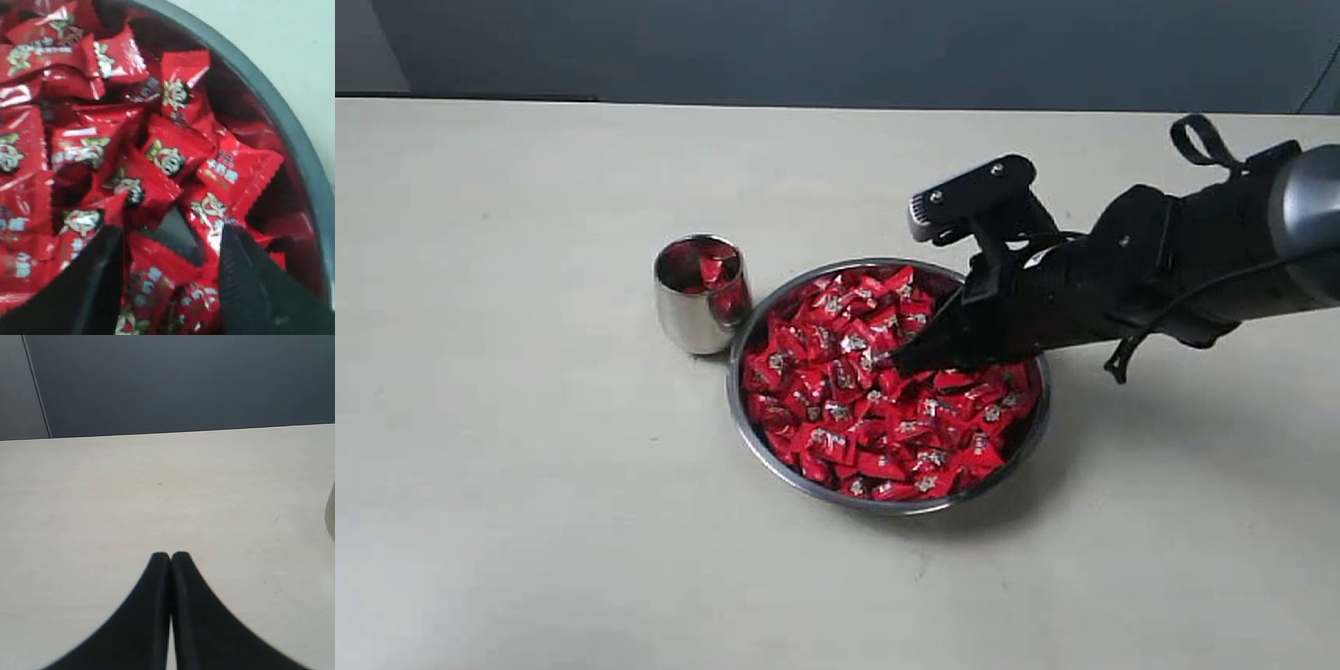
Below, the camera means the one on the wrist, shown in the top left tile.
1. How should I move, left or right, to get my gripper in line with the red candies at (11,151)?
left
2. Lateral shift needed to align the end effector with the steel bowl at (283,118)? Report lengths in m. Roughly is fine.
right by 0.04 metres
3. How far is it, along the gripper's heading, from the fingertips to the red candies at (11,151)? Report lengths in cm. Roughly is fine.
3 centimetres
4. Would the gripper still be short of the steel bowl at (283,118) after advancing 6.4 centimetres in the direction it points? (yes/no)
no
